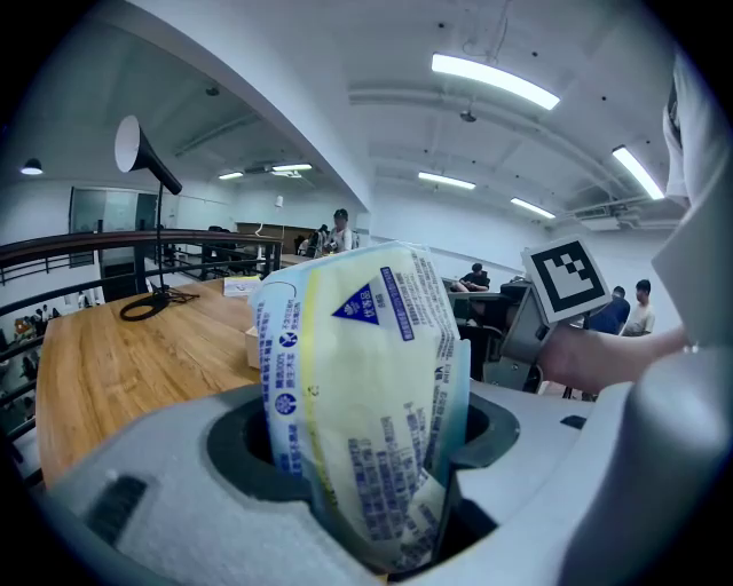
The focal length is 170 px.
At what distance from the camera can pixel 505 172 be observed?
2.732 meters

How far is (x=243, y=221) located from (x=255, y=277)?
21.821 ft

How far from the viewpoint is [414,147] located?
298.1 cm

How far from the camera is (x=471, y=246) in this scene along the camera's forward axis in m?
4.369

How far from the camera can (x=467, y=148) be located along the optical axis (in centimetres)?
249.0

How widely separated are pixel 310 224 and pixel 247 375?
5592mm

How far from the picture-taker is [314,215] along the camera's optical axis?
506.8cm

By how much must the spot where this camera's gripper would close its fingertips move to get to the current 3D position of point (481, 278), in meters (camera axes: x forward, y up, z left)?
(3.339, 0.367, -2.576)

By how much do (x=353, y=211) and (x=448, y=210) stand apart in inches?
106.54

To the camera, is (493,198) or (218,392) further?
(493,198)

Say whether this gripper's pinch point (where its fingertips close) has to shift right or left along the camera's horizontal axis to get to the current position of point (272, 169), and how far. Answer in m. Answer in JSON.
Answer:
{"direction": "left", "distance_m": 2.442}

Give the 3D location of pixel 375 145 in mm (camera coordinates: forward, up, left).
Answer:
(3197, 3293, -210)

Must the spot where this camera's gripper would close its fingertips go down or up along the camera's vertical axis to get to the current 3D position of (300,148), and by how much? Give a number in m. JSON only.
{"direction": "up", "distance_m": 1.725}

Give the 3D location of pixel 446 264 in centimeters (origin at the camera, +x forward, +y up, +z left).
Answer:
(462.6, 78.8, -227.6)

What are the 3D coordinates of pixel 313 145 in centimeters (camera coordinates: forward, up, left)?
(155.1, 164.2, 58.5)

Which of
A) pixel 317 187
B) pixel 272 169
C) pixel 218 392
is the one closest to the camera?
pixel 218 392

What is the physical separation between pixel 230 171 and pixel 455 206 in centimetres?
700.4

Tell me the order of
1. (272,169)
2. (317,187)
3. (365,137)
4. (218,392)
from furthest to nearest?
1. (317,187)
2. (272,169)
3. (365,137)
4. (218,392)

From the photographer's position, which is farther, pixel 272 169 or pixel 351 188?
pixel 272 169

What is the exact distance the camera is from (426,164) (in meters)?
3.149

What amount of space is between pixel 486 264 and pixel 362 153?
432.2 cm

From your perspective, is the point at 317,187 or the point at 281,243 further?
the point at 317,187

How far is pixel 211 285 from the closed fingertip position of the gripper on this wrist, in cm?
95.0

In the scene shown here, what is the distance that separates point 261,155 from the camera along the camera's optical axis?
363.6cm

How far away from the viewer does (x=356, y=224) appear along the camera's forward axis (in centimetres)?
478.1

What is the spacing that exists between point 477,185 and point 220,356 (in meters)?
5.341

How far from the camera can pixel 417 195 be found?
434.0 centimetres
